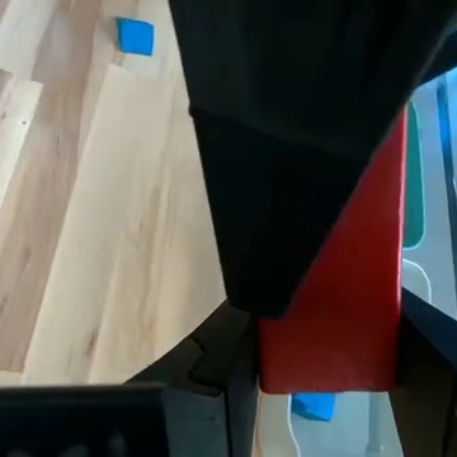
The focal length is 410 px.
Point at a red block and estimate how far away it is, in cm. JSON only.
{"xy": [328, 347], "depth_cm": 8.5}
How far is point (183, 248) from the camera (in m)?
0.377
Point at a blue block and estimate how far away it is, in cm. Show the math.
Position in the image: (136, 31)
Edges: (118, 34), (153, 38)
Size in pixels = sqrt((153 - 118)^2 + (38 - 34)^2) = 35 px
True size: about 3.3 cm
Distance = focal length * true size / size in pixels = 410 * 3.3 / 35 = 38.7 cm
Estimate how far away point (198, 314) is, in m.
0.366
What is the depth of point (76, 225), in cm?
33.3
